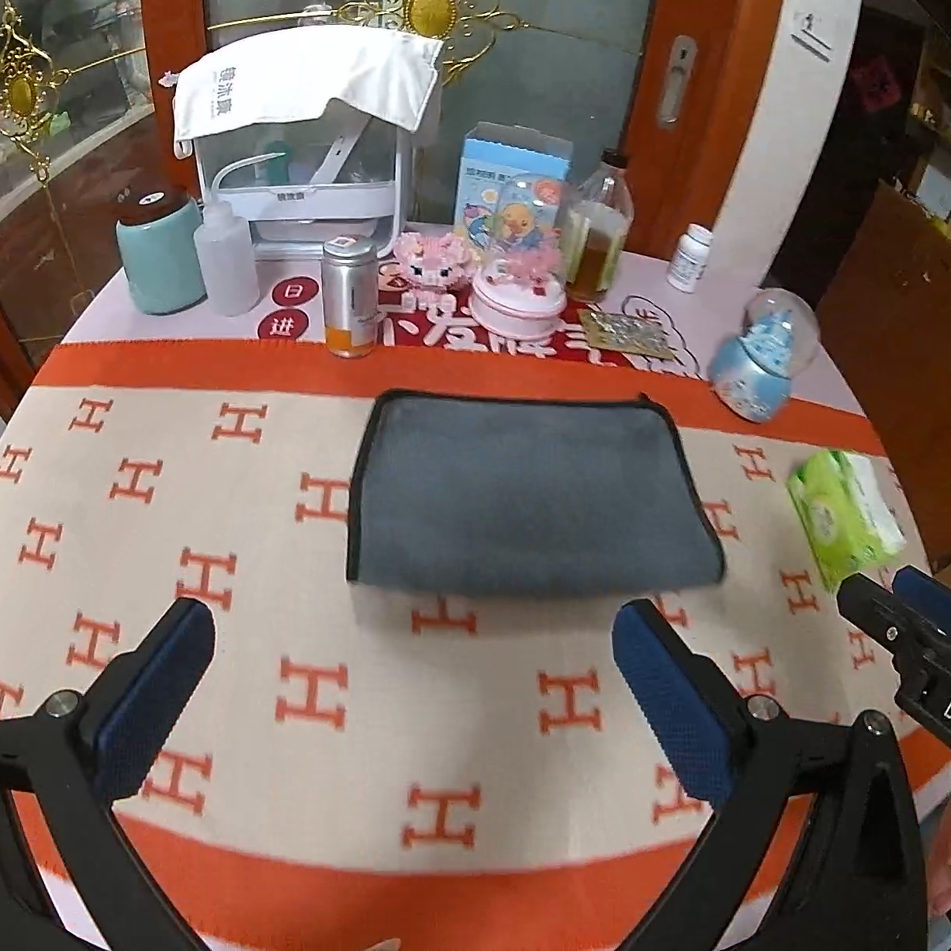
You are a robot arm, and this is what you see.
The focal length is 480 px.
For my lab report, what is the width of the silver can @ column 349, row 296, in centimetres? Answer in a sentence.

The estimated width of the silver can @ column 349, row 296 is 5.0cm.

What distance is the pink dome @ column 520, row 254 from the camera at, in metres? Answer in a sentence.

The distance from the camera to the pink dome @ column 520, row 254 is 0.460m.

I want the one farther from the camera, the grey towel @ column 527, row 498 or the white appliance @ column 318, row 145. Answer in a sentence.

Measured from the camera, the farther of the grey towel @ column 527, row 498 and the white appliance @ column 318, row 145 is the white appliance.

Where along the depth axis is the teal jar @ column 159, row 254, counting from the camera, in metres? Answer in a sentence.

The teal jar @ column 159, row 254 lies at roughly 0.435m from the camera.

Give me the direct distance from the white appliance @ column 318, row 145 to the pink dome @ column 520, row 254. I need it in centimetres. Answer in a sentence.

Taking depth into account, the white appliance @ column 318, row 145 and the pink dome @ column 520, row 254 are 25.8cm apart.

